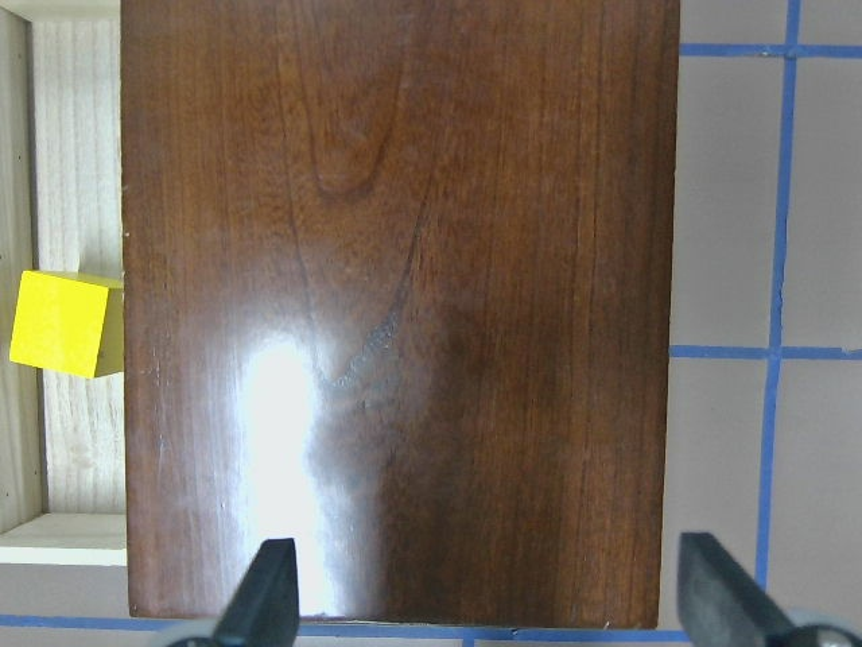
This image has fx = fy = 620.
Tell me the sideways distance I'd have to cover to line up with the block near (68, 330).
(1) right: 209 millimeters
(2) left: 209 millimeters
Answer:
2
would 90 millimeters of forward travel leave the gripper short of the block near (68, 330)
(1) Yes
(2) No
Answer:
1
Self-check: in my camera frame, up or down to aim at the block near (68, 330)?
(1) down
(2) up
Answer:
2
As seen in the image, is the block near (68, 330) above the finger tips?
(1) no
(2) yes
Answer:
2
